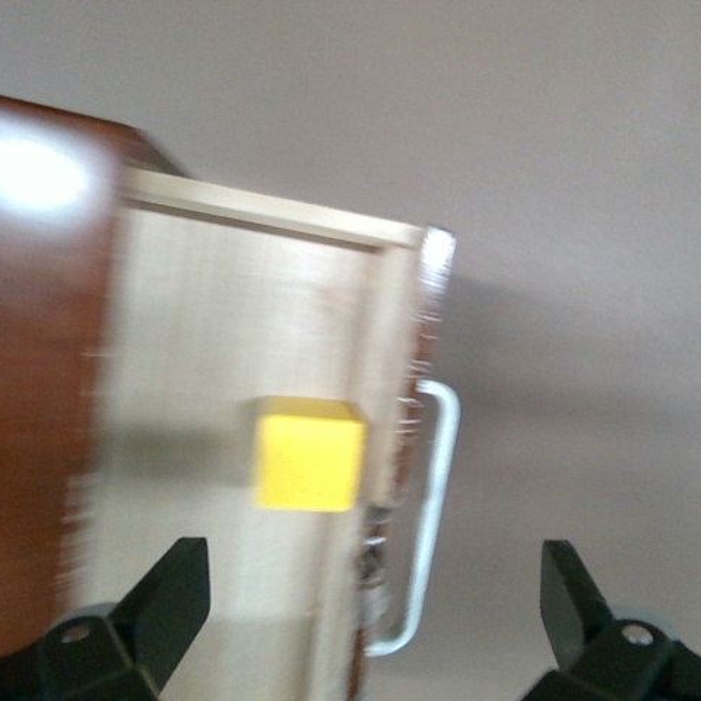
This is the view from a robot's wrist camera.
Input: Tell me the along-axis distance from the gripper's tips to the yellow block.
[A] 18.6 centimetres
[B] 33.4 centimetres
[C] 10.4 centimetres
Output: [C] 10.4 centimetres
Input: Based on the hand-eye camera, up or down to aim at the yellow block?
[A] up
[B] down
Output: [A] up
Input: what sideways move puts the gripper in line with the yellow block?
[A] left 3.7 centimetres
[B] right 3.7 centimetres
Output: [A] left 3.7 centimetres
